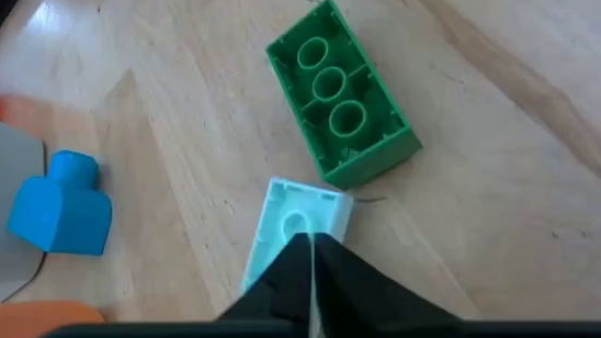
Copying the photo's arrangement of the dark green three-stud brick at (342, 94) and the blue brick at (59, 204) onto a shelf, which side would the dark green three-stud brick at (342, 94) occupy, left or right?
=> Right
After rotating the frame by 180°, which direction from the dark green three-stud brick at (342, 94), left or right, would you look to find the blue brick at (59, 204)?
=> Right
If the dark green three-stud brick at (342, 94) gets picked up only if it is not closer to the camera than the blue brick at (59, 204), does the dark green three-stud brick at (342, 94) get picked up?
=> No
